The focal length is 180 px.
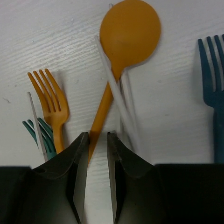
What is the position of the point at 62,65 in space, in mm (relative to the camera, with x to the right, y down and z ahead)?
(-40, -38, 145)

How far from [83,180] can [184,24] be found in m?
0.124

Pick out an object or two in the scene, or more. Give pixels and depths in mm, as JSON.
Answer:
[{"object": "orange spoon", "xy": [129, 32], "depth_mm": 128}]

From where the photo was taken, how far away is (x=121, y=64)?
13.4 centimetres

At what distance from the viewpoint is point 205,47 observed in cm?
12.9

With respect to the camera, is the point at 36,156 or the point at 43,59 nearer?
the point at 43,59

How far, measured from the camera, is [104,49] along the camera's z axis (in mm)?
135

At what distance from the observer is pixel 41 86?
0.146m

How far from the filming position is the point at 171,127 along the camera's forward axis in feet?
0.474

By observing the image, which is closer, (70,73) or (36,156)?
(70,73)

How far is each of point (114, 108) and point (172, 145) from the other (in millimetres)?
54

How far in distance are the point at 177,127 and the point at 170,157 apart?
0.083 feet

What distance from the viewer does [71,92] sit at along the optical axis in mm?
149

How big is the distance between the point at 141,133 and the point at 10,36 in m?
0.135

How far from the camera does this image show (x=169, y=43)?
0.132 metres

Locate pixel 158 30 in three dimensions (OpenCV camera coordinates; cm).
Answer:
(3.2, -5.6, 12.8)

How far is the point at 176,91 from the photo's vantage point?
0.138 metres

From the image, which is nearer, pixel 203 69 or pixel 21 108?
pixel 203 69
